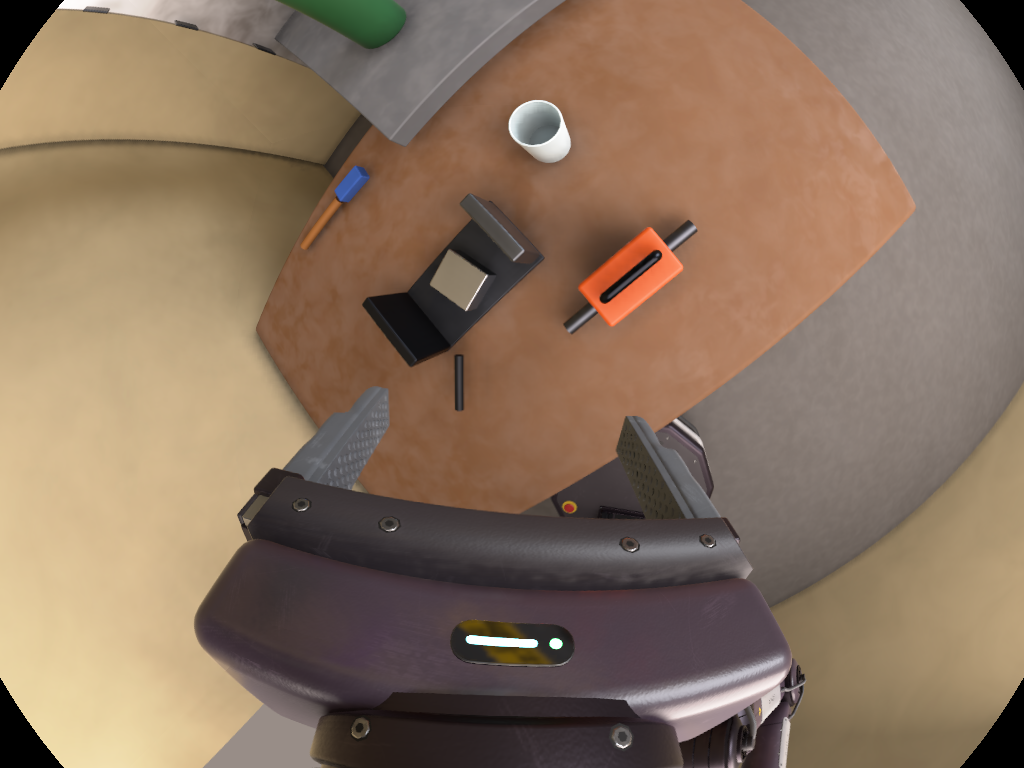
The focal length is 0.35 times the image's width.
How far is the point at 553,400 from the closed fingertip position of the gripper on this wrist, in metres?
0.28

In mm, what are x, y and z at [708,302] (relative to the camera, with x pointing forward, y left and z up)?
(349, -219, 91)

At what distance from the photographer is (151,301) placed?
43.0 cm

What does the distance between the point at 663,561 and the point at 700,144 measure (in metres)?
0.42

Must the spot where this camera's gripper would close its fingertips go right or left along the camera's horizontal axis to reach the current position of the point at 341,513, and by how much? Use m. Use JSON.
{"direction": "left", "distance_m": 0.033}

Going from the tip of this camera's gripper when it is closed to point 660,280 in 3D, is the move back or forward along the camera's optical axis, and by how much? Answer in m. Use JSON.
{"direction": "forward", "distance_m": 0.125}

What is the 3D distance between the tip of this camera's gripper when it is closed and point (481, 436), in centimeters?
33.7

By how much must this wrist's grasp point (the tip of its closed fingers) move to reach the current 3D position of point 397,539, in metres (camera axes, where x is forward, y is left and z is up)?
(-0.101, 0.020, -0.013)

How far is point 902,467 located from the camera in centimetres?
83.7

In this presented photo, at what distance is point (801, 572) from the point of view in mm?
1120

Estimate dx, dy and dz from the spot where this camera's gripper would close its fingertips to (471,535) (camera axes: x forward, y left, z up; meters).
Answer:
(-0.096, 0.005, -0.013)

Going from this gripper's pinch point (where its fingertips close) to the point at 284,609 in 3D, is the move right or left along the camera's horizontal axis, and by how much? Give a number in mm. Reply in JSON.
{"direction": "left", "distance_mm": 34}

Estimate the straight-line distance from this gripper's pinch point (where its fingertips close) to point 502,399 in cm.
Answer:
30.3

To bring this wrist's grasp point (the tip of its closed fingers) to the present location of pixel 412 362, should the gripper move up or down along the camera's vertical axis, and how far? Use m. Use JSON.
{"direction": "up", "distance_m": 0.041}

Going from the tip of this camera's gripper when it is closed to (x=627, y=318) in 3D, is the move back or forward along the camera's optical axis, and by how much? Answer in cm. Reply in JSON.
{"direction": "forward", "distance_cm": 22.2}

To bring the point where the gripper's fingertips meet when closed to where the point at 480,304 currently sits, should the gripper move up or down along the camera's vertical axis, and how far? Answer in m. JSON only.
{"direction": "up", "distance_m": 0.116}

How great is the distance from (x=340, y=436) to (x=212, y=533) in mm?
496

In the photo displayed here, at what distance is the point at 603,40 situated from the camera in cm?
28.1

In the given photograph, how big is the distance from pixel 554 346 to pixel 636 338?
0.10 meters

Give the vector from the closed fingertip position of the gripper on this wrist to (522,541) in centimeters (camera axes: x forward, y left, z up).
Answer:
(-9.6, -0.5, -1.4)
